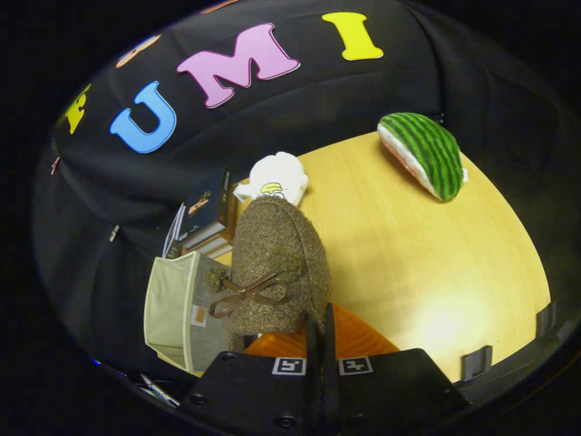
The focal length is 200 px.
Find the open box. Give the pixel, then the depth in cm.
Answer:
(175, 309), 38.6 cm

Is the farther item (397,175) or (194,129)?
(194,129)

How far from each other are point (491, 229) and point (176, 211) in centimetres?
124.4

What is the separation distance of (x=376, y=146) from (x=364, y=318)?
54.6 centimetres

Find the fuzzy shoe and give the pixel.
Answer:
(278, 266)

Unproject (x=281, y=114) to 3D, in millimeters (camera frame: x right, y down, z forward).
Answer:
(-49, -443, 653)

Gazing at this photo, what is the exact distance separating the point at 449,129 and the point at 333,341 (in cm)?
109.2

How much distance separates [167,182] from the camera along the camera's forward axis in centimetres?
80.8

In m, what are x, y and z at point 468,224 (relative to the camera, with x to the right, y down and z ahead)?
(0.339, 0.010, 0.268)

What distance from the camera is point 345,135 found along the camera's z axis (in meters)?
0.739

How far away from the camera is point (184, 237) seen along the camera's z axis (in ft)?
1.602

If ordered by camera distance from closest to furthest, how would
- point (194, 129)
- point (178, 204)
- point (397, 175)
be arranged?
1. point (397, 175)
2. point (194, 129)
3. point (178, 204)

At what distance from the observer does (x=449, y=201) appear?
12.51 inches

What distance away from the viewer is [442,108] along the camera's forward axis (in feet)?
1.950

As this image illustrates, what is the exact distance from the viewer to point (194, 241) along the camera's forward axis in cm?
49.4

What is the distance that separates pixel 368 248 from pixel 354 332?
0.962 ft

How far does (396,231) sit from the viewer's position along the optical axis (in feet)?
1.133

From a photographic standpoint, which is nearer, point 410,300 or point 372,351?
point 372,351

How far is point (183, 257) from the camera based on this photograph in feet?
1.131
